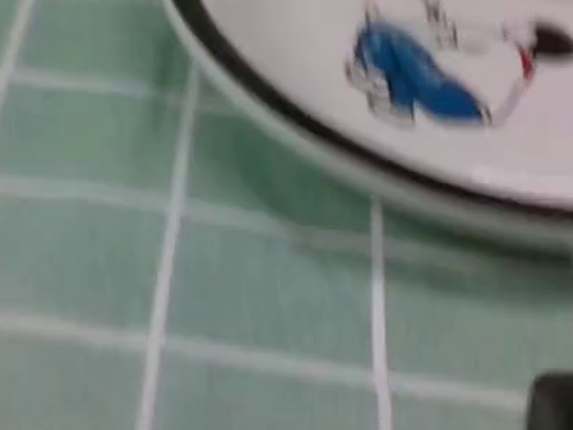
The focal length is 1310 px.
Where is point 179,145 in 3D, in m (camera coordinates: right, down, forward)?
(-0.026, -0.017, 0.315)

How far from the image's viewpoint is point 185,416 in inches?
10.30

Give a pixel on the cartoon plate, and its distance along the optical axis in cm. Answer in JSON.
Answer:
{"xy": [507, 2], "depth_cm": 37.3}

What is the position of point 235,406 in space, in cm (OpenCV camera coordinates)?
(-1.0, 3.8, 26.6)

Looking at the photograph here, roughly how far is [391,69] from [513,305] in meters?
0.075

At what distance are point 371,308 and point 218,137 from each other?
0.196ft

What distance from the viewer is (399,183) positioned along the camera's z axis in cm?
29.0

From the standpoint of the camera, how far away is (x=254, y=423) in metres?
0.264

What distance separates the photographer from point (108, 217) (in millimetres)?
295

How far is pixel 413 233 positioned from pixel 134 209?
0.066 m

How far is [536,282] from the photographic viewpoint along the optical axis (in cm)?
30.7

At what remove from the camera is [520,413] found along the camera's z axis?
279 millimetres

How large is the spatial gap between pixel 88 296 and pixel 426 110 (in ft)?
0.345

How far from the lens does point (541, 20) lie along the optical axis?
0.371m

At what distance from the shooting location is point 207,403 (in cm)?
26.5
